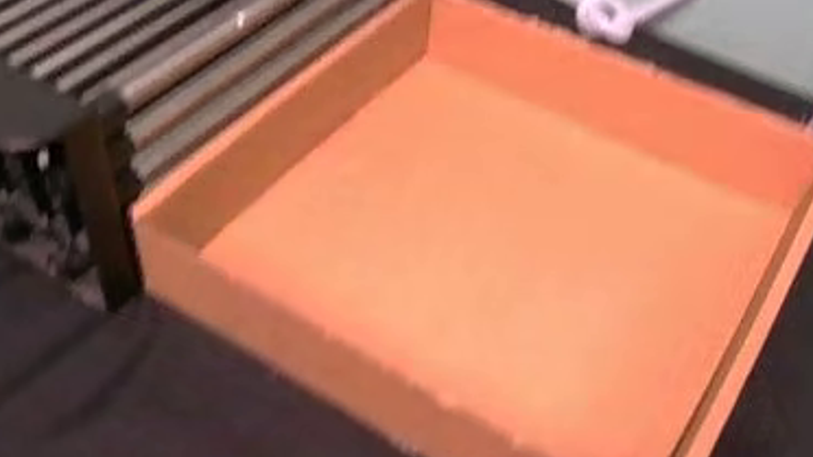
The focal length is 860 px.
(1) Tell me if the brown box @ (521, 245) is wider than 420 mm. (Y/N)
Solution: N
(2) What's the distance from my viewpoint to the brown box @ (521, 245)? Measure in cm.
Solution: Around 34.8 cm
